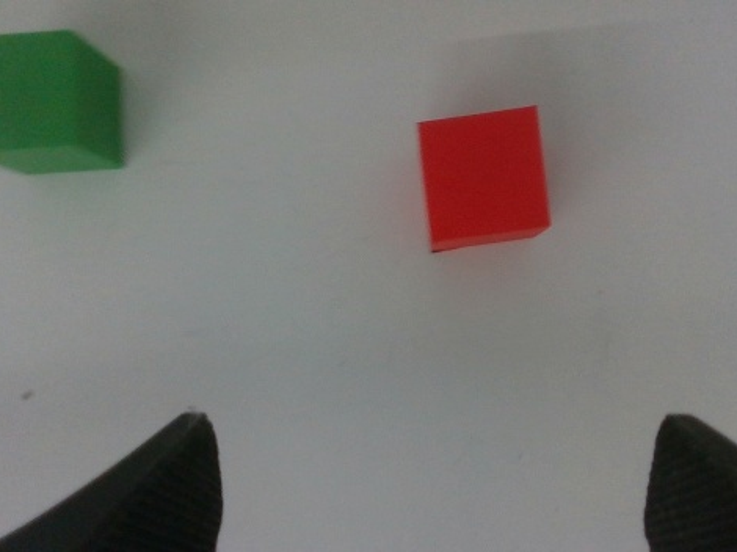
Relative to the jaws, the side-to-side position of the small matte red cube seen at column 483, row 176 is 1.2 in right.
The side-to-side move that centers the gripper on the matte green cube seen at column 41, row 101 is 6.0 in left.
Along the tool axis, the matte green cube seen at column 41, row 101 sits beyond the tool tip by 8.0 in.
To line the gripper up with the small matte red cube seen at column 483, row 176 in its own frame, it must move 0.4 in up.
